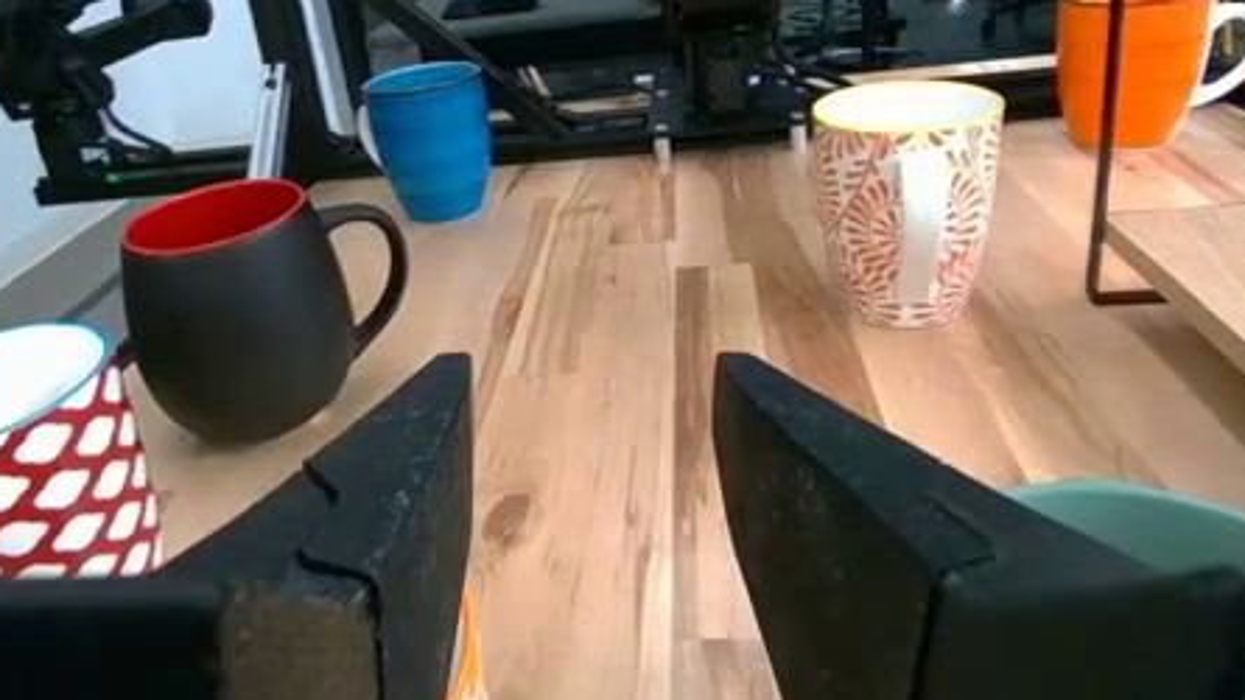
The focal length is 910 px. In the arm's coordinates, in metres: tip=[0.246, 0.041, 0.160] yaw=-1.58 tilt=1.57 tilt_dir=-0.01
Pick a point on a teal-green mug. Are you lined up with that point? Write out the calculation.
Teal-green mug: at (1184, 536)
Going straight down, the gripper lands: below the image
Offset right in the image ≈ 0.118 m
Offset up in the image ≈ 0.061 m
Image right, in the arm's axes = (cos(yaw), sin(yaw)) = (cos(-1.58), sin(-1.58)) = (-0.009, -1.000)
Image up, in the arm's axes = (-sin(yaw), cos(yaw)) = (1.000, -0.009)
Move = offset right × image right + offset up × image up = 0.118 × (-0.009, -1.000) + 0.061 × (1.000, -0.009) = (0.060, -0.119) m
New position = tip + move = (0.246, 0.041) + (0.060, -0.119) = (0.306, -0.078) m
Distance to move = √(0.060² + (-0.119)²) = 0.133 m
Lined up (within 0.02 m)? 0.133 ≥ 0.02, so no
